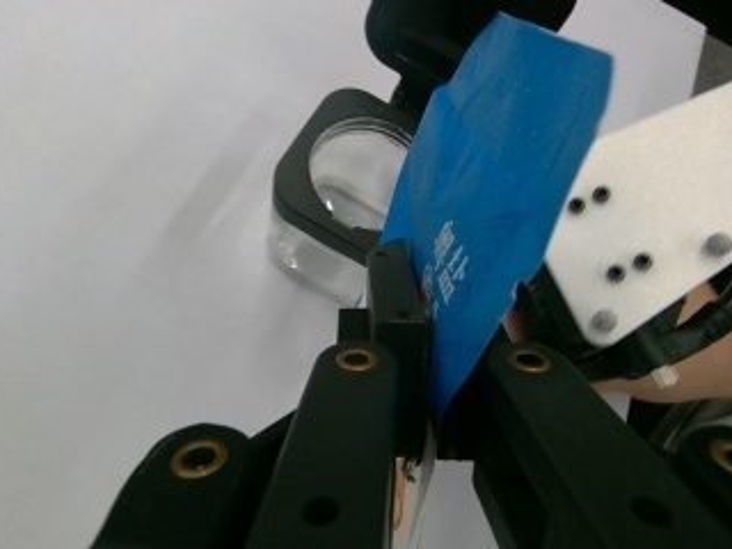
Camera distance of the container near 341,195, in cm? 29.9
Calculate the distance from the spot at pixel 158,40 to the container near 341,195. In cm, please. 15.6
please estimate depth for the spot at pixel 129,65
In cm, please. 30.3
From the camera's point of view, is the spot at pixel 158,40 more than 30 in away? no
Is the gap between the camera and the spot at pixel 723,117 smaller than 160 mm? yes
